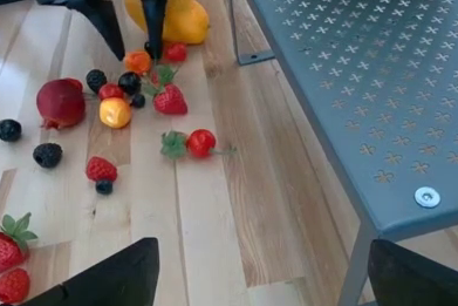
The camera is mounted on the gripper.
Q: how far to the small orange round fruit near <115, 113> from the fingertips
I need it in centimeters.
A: 31.4 centimeters
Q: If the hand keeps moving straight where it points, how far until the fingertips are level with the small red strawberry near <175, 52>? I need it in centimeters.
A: 37.7 centimeters
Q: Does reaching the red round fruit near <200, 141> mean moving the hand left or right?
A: Left
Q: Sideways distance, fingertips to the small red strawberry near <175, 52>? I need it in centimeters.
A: Left by 7.6 centimeters
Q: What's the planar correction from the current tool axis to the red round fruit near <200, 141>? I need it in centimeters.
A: Left by 3.8 centimeters, down by 2.6 centimeters
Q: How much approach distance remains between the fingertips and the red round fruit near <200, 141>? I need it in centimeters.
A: 24.4 centimeters
